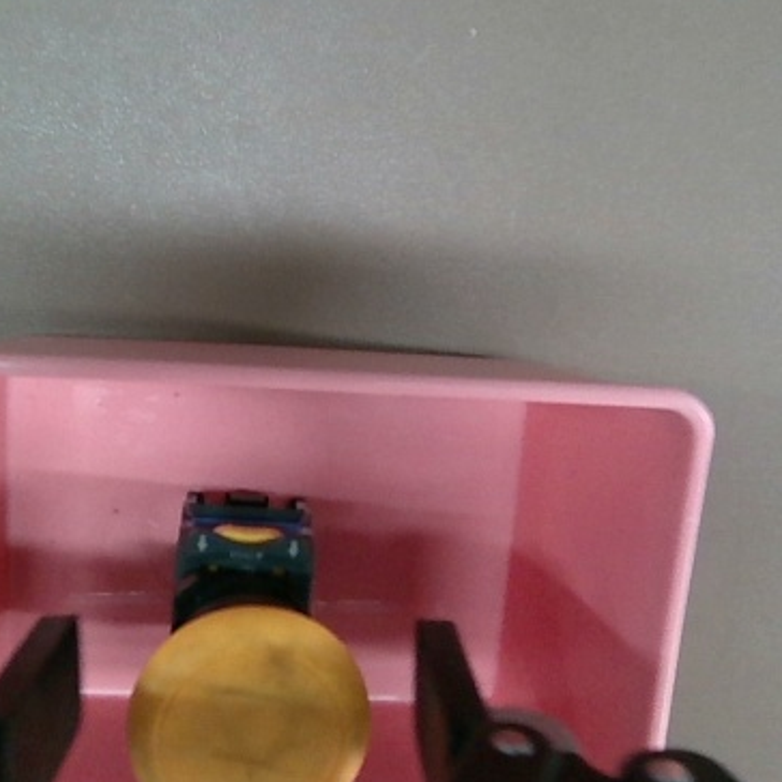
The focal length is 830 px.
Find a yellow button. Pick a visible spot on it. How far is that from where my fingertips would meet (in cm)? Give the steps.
Where the fingertips would meet: pixel (253, 660), depth ≈ 16.4 cm
Yellow button: pixel (250, 729), depth ≈ 13.1 cm
Ahead = object depth - fingertip depth = 13.1 - 16.4 = -3.3 cm
Right of the fingertips ≈ 0.2 cm
Down from the fingertips ≈ -0.1 cm
Total distance = sqrt(ahead^2 + right^2 + down^2) = sqrt((-3.3)^2 + 0.2^2 + (-0.1)^2) = 3.3 cm
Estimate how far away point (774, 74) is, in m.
0.202
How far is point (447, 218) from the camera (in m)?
0.202
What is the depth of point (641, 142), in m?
0.202
